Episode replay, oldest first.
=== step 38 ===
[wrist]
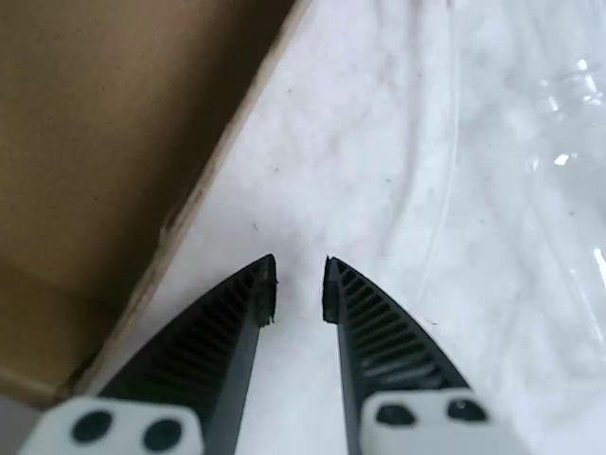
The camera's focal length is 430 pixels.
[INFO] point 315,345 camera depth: 15.7 cm
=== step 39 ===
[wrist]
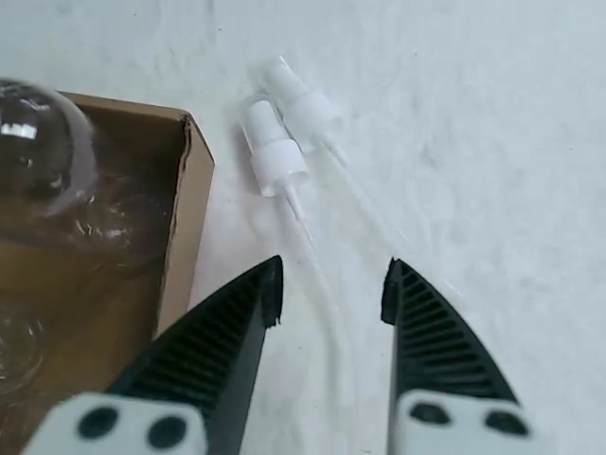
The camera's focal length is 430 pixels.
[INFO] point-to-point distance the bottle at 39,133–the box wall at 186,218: 6.5 cm
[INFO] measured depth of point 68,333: 19.5 cm
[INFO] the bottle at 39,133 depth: 11.4 cm
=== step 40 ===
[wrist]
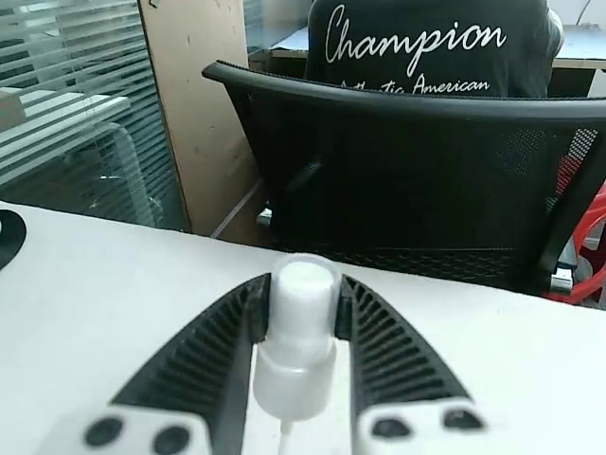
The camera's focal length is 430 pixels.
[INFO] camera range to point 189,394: 8.6 cm
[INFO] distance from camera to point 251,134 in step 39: 20.6 cm
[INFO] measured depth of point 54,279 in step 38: 13.9 cm
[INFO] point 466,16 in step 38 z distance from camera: 16.5 cm
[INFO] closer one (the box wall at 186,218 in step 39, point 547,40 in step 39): the box wall at 186,218 in step 39
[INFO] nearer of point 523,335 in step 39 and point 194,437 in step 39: point 194,437 in step 39
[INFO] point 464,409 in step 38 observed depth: 8.2 cm
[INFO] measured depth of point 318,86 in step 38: 15.9 cm
